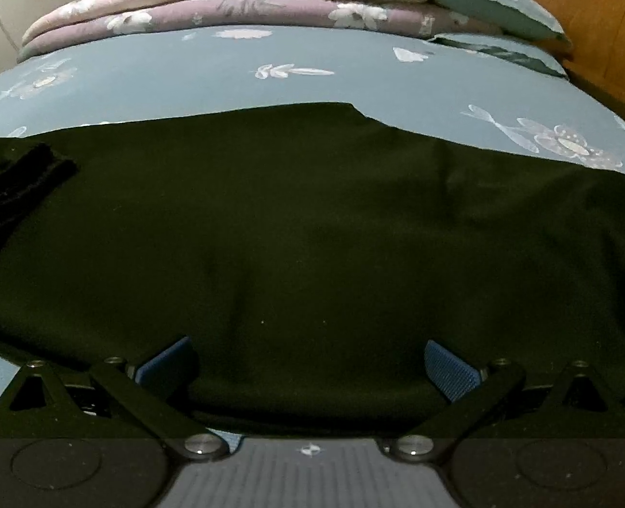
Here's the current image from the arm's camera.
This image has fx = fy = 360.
what depth is the spot at x=324, y=259 at
[a] 36.1 cm
[b] 17.8 cm
[c] 8.7 cm
Answer: [b] 17.8 cm
What is the distance between the camera and the spot at x=473, y=70?
[a] 59.1 cm
[b] 126.7 cm
Answer: [a] 59.1 cm
Tell me how far it is between the spot at x=227, y=198 and the spot at x=236, y=242.
[a] 2.0 cm
[b] 4.1 cm
[c] 0.5 cm
[d] 1.0 cm
Answer: [b] 4.1 cm
Measure how far the spot at x=324, y=259 and the spot at x=473, y=70 are from each other.
[a] 43.3 cm
[b] 63.4 cm
Answer: [b] 63.4 cm
how far away is the spot at x=483, y=242 from the spot at x=404, y=392
[a] 7.0 cm
[b] 10.2 cm
Answer: [b] 10.2 cm
What's the depth of the spot at x=250, y=368 in this frame?
[a] 27.3 cm
[b] 13.7 cm
Answer: [b] 13.7 cm
Check: the spot at x=404, y=392 nearer than 6 cm to camera?
[a] No
[b] Yes
Answer: [a] No
